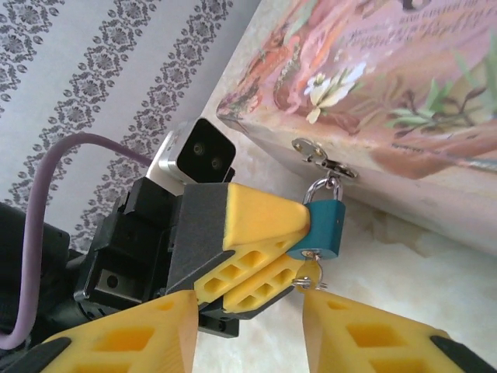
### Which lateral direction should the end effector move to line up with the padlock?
Right.

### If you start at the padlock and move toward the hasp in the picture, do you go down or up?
Up.

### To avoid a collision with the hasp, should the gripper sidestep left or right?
Left.

